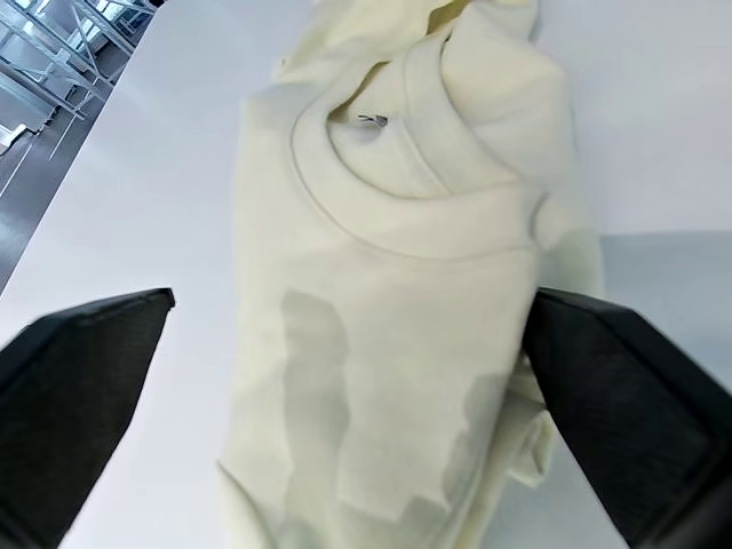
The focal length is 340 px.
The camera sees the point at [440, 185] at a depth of 4.4 in.
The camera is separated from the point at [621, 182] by 4.4 in.
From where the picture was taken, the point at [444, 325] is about 3.5 in away.
